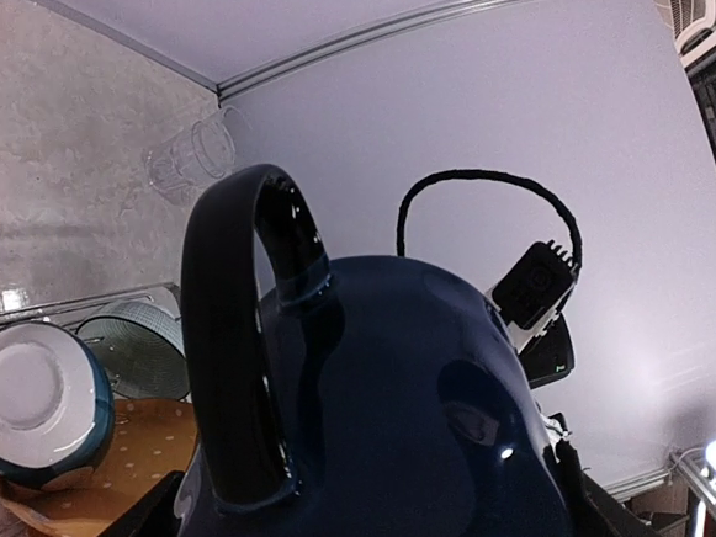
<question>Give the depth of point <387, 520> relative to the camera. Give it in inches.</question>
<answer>2.3 in</answer>
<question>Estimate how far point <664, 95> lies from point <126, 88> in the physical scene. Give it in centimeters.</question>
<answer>94.1 cm</answer>
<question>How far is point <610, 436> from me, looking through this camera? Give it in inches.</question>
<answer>28.8 in</answer>
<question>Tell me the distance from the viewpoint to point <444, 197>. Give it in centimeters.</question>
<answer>77.8 cm</answer>
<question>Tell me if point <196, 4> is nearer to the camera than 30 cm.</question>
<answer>no</answer>
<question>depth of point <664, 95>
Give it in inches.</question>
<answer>26.0 in</answer>
